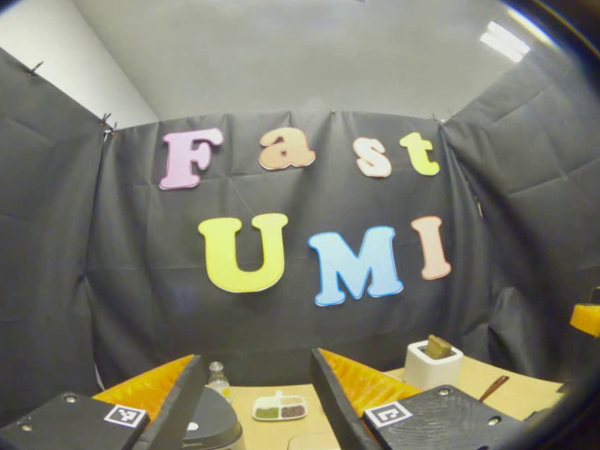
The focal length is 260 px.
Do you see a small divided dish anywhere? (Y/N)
Y

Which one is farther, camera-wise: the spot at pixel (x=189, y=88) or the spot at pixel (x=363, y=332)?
spot at pixel (x=189, y=88)

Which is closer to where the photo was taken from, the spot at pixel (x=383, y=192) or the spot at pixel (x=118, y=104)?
spot at pixel (x=383, y=192)

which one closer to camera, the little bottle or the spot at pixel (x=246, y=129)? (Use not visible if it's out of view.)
little bottle

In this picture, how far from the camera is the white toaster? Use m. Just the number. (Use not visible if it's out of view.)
0.528

